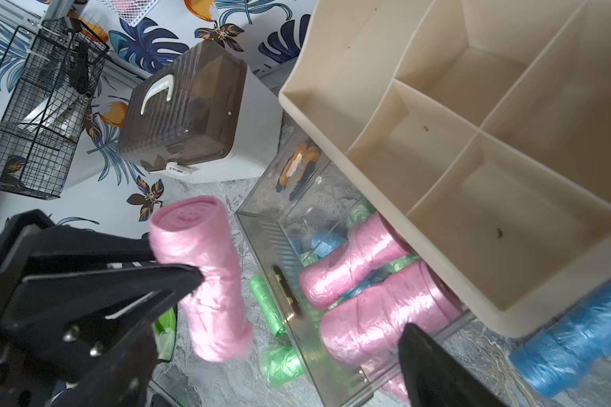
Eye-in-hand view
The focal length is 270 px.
Rotate the picture 90 degrees anticlockwise: which edge, bottom or top, is the pink roll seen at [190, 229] now closer to?
Answer: Bottom.
Moving sideways, through which edge could the beige organiser seen at [477, 87] leave the frame only after the longer trip: left or right?
Answer: Left.
